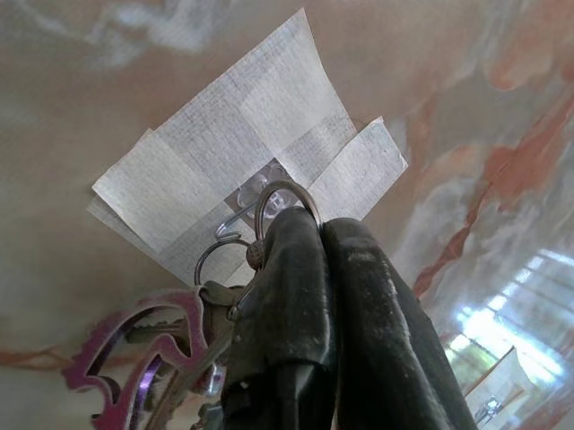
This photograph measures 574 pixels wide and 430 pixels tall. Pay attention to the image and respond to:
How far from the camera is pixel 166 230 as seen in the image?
0.386 feet

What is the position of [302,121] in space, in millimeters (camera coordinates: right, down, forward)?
(7, -31, 124)

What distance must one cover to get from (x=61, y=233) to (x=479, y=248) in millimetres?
206

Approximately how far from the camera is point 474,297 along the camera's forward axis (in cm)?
22.8

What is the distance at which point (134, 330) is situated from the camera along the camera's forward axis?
0.122 meters

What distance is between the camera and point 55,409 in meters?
0.125

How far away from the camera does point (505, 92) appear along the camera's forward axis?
6.37 inches

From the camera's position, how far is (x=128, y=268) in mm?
117

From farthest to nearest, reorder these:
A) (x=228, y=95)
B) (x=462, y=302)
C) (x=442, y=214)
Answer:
(x=462, y=302), (x=442, y=214), (x=228, y=95)

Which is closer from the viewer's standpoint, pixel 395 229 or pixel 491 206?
pixel 395 229

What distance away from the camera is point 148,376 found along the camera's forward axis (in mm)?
123

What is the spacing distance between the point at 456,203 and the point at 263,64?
124mm

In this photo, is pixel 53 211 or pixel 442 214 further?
pixel 442 214

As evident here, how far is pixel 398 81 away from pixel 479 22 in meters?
0.042

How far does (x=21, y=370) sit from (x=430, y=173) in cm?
17.3

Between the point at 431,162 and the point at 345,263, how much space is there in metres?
0.110

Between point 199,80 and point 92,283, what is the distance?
7.2cm

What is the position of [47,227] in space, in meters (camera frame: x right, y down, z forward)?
(-0.067, 0.004, 0.102)

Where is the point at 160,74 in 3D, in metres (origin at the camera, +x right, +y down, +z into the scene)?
(-0.034, -0.038, 0.099)

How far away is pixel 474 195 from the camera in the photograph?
0.601 feet

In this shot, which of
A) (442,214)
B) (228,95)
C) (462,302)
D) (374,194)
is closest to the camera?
(228,95)

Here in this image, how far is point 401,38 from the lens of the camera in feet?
0.415

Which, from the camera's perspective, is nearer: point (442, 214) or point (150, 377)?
point (150, 377)
